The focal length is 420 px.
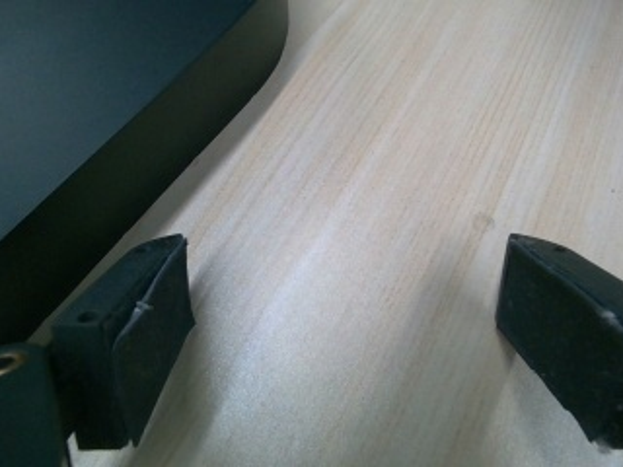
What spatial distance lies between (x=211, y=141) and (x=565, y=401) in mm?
109

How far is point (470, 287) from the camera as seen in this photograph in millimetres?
109

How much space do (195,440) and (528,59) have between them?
0.529 ft

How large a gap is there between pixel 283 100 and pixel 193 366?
0.09m

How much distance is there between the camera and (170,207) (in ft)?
0.39

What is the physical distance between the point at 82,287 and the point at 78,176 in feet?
0.09

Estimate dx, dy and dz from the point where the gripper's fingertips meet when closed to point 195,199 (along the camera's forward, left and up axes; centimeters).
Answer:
(0.6, 4.0, 1.7)

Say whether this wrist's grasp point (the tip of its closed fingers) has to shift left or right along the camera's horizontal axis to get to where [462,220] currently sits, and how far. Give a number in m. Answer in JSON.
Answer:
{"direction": "right", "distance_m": 0.034}

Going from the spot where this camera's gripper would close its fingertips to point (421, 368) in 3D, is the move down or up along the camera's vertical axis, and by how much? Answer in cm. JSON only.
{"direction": "down", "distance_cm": 2.4}

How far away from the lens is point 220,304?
0.10 m

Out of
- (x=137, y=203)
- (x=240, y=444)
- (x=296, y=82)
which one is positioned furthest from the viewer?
(x=296, y=82)

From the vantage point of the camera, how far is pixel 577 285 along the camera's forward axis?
0.07m

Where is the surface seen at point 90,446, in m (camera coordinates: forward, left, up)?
(0.062, 0.033, -0.032)

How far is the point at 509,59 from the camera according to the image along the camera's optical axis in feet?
0.50

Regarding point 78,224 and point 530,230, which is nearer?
point 78,224

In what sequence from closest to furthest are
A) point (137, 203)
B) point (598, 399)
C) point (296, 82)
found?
1. point (598, 399)
2. point (137, 203)
3. point (296, 82)

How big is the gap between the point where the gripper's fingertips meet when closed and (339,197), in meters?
0.02

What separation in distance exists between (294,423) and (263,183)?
0.212 ft

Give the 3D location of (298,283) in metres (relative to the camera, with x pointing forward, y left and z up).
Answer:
(0.108, 0.003, -0.013)

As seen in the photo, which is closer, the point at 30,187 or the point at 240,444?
the point at 240,444

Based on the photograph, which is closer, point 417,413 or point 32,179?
point 417,413

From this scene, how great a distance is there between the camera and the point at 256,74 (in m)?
0.14

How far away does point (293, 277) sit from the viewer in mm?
109

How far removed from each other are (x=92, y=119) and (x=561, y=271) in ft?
0.43

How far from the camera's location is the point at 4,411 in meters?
0.05

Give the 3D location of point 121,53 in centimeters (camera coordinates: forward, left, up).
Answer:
(14.7, 6.7, 6.3)

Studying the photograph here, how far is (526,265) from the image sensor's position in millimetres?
79
